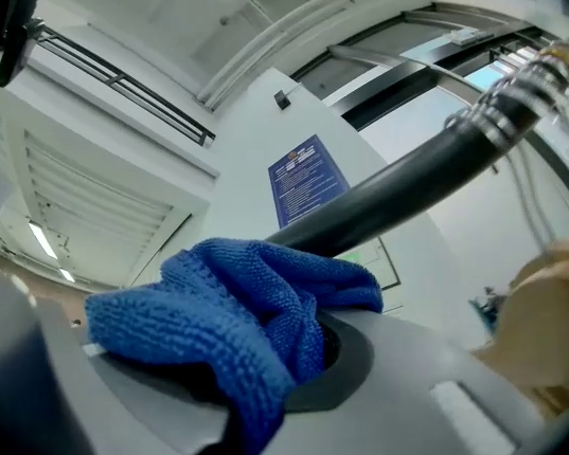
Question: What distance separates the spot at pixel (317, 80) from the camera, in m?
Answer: 1.690 m or so.

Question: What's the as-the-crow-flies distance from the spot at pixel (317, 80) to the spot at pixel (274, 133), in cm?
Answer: Approximately 172.9 cm.

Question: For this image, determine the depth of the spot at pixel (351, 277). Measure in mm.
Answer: Roughly 91 mm from the viewpoint.

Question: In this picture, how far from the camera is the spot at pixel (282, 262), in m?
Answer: It's about 0.080 m away.

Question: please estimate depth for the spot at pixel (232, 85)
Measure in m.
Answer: The camera is 1.940 m from the spot at pixel (232, 85).

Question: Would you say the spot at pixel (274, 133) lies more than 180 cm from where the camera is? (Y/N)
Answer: N.

